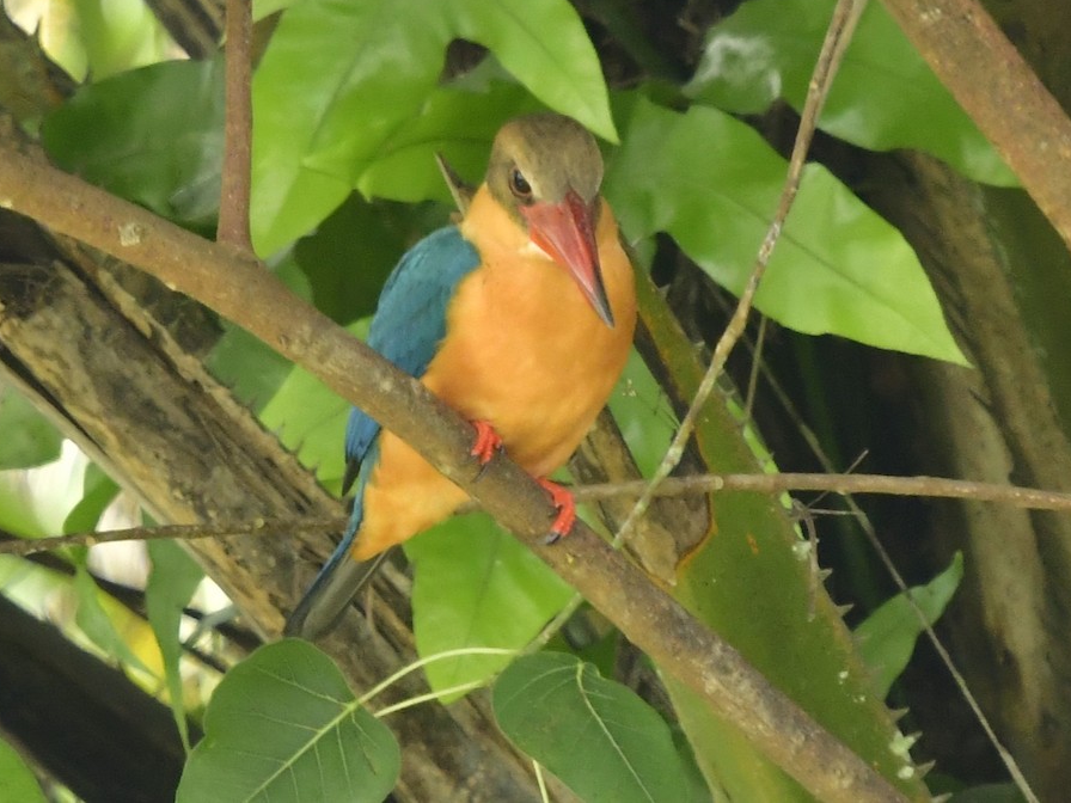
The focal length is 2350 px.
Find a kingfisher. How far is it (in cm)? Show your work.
Pixel: (493, 345)
Opposite edges: (312, 638), (595, 143)
Size in pixels = sqrt((595 - 312)**2 + (638 - 143)**2) = 570 px
Real size ~ 31.6 cm
Distance = focal length * real size / size in pixels = 2350 * 31.6 / 570 = 130.3 cm
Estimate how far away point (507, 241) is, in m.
1.31
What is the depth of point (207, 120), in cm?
143.2
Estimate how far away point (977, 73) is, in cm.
103.0
